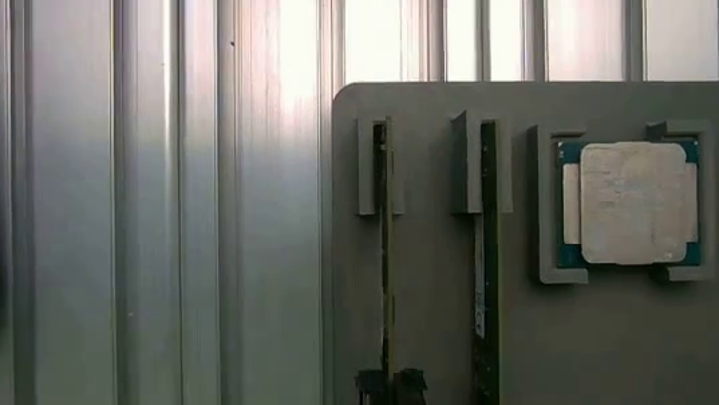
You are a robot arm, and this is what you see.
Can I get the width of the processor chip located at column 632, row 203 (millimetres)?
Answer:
About 39 mm
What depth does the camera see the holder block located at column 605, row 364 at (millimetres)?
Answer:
About 198 mm
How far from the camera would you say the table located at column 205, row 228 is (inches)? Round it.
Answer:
About 8 in
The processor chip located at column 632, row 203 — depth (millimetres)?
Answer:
About 185 mm
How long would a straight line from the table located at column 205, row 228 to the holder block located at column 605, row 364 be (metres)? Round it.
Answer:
About 0.16 m
